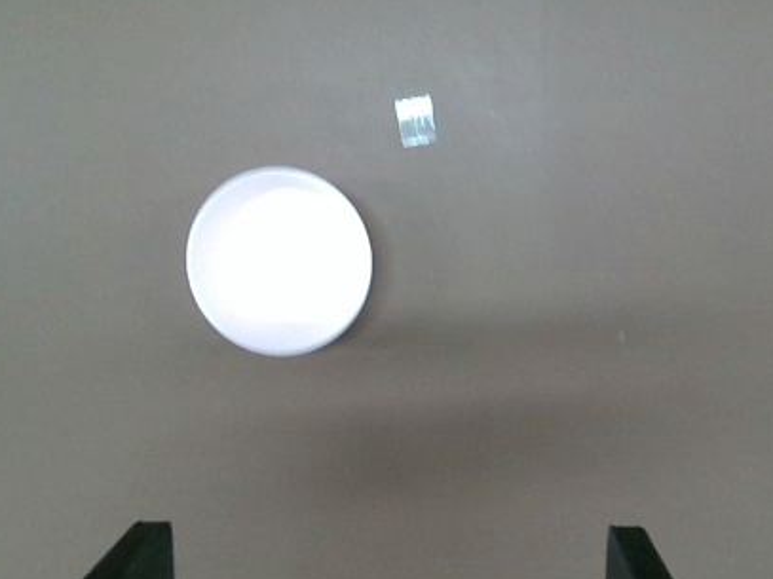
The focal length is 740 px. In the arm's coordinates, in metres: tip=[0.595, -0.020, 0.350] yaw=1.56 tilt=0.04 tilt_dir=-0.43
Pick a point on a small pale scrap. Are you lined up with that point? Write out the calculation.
Small pale scrap: at (414, 112)
Where the gripper would land: (432, 288)
Gap right in the image ≈ -0.009 m
Gap up in the image ≈ 0.122 m
Image right, in the arm's axes = (cos(yaw), sin(yaw)) = (cos(1.56), sin(1.56)) = (0.011, 1.000)
Image up, in the arm's axes = (-sin(yaw), cos(yaw)) = (-1.000, 0.011)
Move = gap right * image right + gap up * image up = -0.009 * (0.011, 1.000) + 0.122 * (-1.000, 0.011) = (-0.122, -0.008) m
Target = tip + move = (0.595, -0.020) + (-0.122, -0.008) = (0.473, -0.028) m
Length of the move = sqrt((-0.122)^2 + (-0.008)^2) = 0.122 m
Lined up (within 0.02 m)? 0.122 >= 0.02, so no
